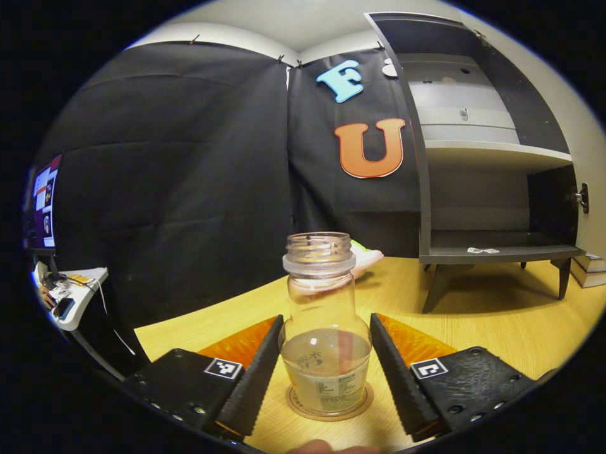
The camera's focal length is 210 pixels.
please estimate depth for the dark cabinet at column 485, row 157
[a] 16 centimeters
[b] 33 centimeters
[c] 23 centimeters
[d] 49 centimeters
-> c
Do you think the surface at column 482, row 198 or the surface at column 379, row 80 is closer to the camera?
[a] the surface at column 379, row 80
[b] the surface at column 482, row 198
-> b
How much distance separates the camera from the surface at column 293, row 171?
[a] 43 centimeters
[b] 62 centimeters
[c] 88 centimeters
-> c
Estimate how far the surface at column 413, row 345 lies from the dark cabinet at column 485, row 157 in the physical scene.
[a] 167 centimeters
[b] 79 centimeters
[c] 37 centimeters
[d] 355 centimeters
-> c
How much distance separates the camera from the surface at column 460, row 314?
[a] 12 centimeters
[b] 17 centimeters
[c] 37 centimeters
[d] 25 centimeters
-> d
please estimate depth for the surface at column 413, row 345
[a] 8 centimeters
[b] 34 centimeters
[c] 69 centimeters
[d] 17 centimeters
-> a
